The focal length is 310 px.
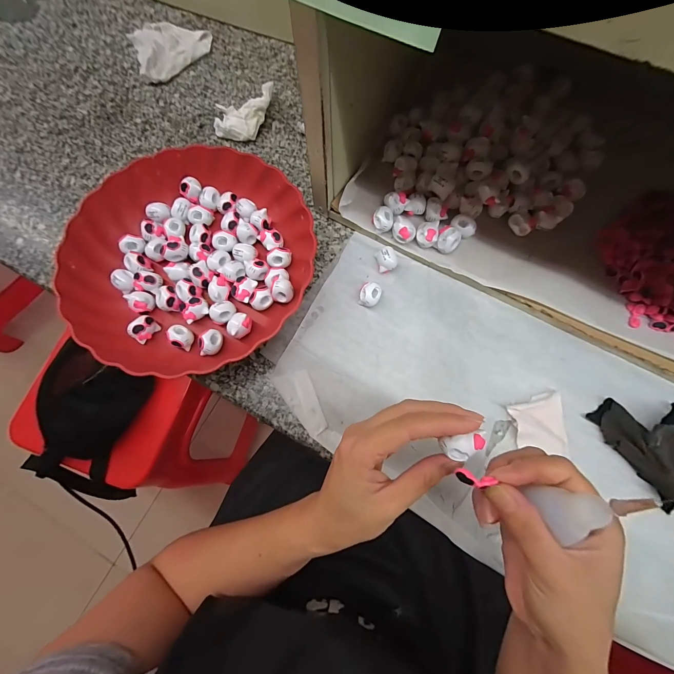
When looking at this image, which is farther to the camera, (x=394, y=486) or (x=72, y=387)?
(x=72, y=387)

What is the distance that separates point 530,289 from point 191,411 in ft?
1.970

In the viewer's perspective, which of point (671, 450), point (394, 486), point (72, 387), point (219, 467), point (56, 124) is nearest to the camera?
point (394, 486)

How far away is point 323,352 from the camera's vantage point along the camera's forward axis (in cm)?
31.8

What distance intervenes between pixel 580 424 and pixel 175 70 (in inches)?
26.31

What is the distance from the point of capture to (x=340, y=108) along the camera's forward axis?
0.257 metres

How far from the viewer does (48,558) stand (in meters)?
1.619

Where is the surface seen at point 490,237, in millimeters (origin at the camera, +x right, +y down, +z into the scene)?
(166, -108, 336)

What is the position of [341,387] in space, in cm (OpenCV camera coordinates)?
(0.4, 5.0, 30.7)

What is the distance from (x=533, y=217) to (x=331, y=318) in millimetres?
238

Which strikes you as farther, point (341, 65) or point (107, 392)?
point (107, 392)

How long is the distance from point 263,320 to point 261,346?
2.7 centimetres

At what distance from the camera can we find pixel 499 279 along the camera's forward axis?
321 mm

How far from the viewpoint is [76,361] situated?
49.9 centimetres

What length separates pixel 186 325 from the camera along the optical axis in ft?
1.050

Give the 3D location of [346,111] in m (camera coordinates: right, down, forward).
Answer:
(0.008, -0.193, 0.266)

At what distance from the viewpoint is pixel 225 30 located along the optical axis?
468 mm

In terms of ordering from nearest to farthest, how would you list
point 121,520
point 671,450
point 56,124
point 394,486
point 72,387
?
point 394,486 → point 671,450 → point 56,124 → point 72,387 → point 121,520

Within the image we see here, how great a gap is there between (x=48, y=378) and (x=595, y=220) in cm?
77.6

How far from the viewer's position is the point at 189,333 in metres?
0.314

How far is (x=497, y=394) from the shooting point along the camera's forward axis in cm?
30.5

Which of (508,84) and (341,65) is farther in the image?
(508,84)

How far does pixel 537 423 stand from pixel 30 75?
816 mm
